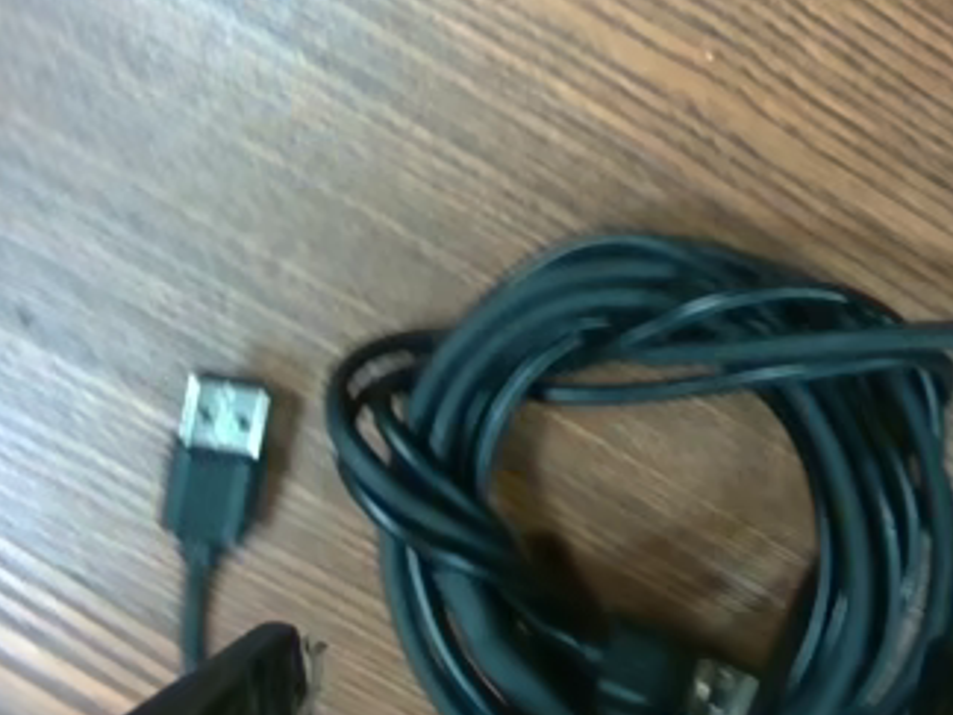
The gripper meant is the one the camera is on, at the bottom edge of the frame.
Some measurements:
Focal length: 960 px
If the gripper were to line up with the small USB plug seen at [213, 498], would it shift left or right? Answer in JSON.
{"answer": "left"}
How much more forward travel do the fingers need to be level with the small USB plug seen at [213, 498], in mm? Answer in JSON.
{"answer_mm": 63}
